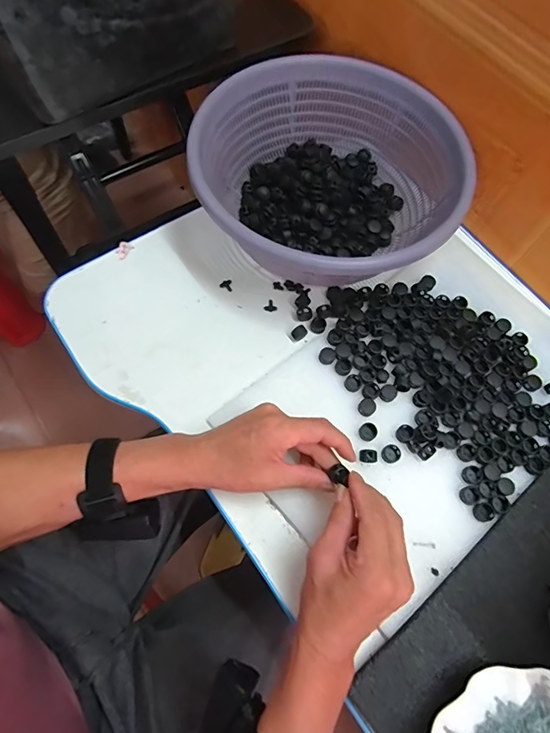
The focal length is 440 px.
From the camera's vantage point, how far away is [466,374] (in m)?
0.46

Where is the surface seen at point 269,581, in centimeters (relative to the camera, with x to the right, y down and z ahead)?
(-0.5, 19.5, 39.7)

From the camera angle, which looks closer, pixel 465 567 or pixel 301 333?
pixel 465 567

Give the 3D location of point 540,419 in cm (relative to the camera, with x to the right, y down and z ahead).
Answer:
(27.2, 5.4, 44.8)

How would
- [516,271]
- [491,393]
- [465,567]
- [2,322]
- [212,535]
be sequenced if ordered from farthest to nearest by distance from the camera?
[2,322]
[212,535]
[516,271]
[491,393]
[465,567]

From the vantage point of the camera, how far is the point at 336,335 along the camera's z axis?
1.562 feet

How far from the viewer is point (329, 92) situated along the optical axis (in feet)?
1.75

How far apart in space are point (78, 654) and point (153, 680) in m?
0.09

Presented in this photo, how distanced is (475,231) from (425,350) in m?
0.20

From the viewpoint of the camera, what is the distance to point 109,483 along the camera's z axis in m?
0.36

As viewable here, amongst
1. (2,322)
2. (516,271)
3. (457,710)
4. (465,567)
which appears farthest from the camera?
(2,322)

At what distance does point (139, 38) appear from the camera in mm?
459

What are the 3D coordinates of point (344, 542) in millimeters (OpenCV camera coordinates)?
(54, 137, 341)

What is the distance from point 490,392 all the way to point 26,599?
0.52 metres

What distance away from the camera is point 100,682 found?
410 mm

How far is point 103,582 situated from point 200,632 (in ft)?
0.40

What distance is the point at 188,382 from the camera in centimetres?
46.6

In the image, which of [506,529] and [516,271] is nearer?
[506,529]

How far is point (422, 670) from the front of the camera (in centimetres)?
35.7

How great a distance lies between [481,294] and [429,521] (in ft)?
0.87

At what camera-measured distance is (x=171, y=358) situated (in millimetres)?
474

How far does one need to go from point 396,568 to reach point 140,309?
14.26 inches

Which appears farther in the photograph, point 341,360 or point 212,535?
point 212,535
